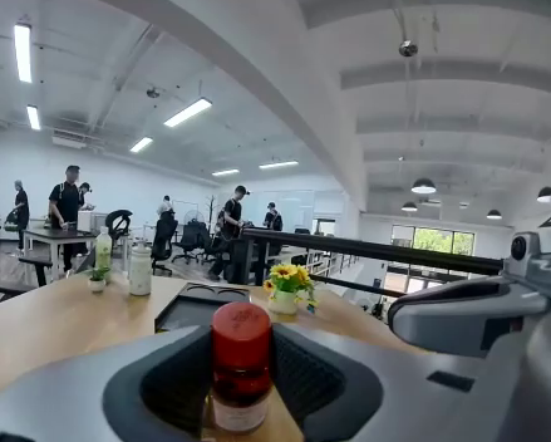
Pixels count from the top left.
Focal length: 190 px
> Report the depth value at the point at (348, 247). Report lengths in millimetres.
about 996 mm
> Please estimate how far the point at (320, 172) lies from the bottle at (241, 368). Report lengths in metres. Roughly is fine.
about 6.08 m
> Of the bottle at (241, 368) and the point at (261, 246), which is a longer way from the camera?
the point at (261, 246)
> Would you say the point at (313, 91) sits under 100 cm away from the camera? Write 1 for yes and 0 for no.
0
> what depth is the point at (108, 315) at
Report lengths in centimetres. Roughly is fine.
about 34 cm
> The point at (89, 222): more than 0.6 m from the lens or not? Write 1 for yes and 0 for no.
1
